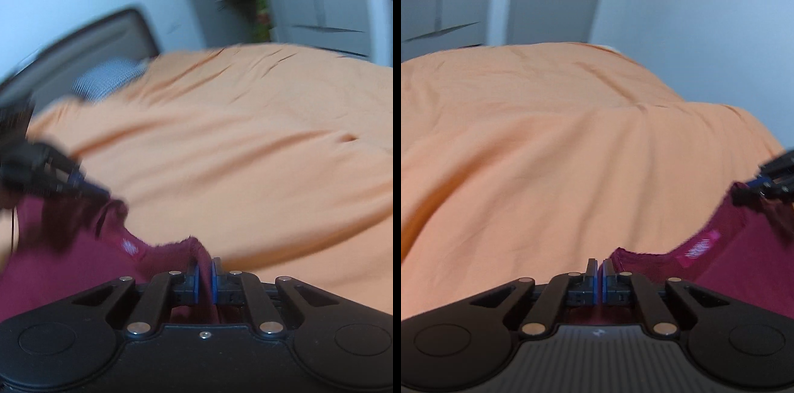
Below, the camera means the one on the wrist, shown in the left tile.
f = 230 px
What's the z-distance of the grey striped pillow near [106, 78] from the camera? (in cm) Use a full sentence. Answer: The estimated depth of the grey striped pillow near [106, 78] from the camera is 121.8cm.
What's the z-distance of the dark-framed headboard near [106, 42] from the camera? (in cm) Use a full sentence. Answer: The estimated depth of the dark-framed headboard near [106, 42] from the camera is 130.3cm.
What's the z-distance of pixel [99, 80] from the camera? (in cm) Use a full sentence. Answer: The estimated depth of pixel [99, 80] from the camera is 121.3cm.
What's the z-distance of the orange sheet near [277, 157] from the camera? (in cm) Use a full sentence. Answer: The estimated depth of the orange sheet near [277, 157] from the camera is 22.6cm.
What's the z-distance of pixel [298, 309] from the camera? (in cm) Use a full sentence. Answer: The estimated depth of pixel [298, 309] from the camera is 6.0cm.
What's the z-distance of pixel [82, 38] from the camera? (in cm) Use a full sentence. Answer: The estimated depth of pixel [82, 38] from the camera is 118.8cm.
